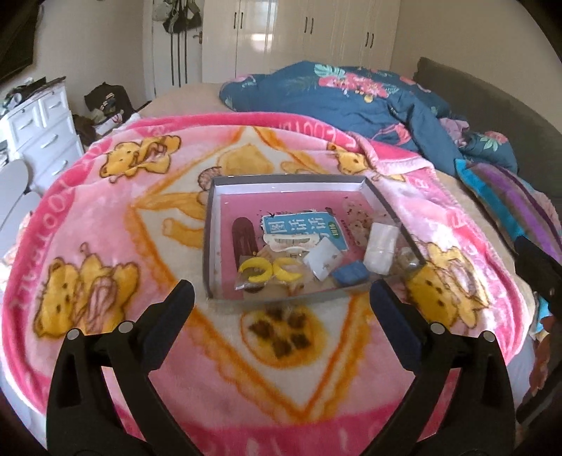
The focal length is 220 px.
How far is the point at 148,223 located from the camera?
1.000 feet

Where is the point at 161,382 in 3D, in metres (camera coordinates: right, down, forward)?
(-0.124, 0.164, 0.152)

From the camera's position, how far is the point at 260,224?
33.7 centimetres

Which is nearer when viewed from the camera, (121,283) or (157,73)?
(121,283)

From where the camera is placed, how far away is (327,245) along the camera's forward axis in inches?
12.07

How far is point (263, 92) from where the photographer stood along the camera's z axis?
0.627 m

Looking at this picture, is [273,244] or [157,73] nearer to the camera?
[273,244]

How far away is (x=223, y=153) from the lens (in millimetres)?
487

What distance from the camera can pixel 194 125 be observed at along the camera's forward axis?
1.808 feet

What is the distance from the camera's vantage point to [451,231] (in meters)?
0.375

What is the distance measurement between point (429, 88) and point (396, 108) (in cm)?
153.6

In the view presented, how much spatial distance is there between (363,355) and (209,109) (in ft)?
3.145

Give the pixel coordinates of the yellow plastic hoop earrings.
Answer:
(269, 272)

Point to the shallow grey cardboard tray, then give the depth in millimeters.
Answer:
(209, 246), 272 millimeters

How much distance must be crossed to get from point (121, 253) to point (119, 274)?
0.036 meters

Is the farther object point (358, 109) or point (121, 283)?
point (358, 109)

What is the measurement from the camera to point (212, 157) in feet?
1.532

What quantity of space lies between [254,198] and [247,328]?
0.759 feet

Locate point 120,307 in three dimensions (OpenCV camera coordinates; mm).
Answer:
(-201, 106, 201)
